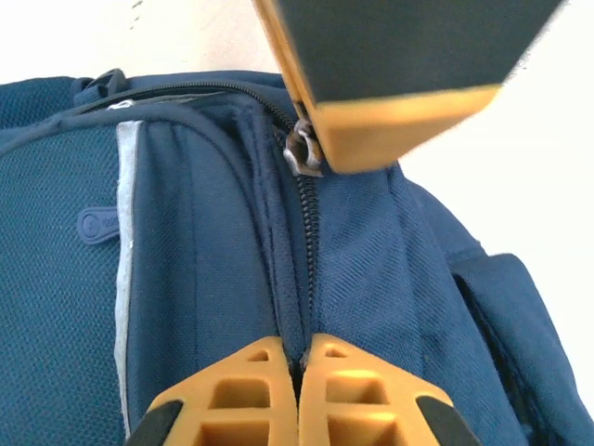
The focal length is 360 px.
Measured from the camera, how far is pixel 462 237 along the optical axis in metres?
0.154

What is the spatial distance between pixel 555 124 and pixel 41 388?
0.858 ft

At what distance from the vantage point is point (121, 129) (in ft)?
0.419

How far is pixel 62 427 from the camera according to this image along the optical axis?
0.359 feet

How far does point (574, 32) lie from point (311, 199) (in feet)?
0.693

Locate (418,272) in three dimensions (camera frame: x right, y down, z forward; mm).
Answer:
(37, 15, 106)

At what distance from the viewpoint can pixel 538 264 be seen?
0.182m

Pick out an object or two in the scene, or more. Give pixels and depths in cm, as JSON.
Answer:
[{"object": "student bag", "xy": [195, 279], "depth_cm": 11.4}]

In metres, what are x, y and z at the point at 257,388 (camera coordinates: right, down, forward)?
(-0.007, 0.034, 0.072)

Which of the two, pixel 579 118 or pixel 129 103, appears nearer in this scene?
pixel 129 103

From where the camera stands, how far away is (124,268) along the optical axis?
11.2cm

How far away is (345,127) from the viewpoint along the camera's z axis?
64mm

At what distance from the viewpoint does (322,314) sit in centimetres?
9.8

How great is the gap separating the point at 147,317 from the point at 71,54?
318mm

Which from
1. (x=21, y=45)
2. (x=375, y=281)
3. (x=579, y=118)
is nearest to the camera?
(x=375, y=281)

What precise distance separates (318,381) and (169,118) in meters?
0.099

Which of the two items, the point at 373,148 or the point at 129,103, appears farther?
the point at 129,103

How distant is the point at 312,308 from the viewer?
9.8 cm
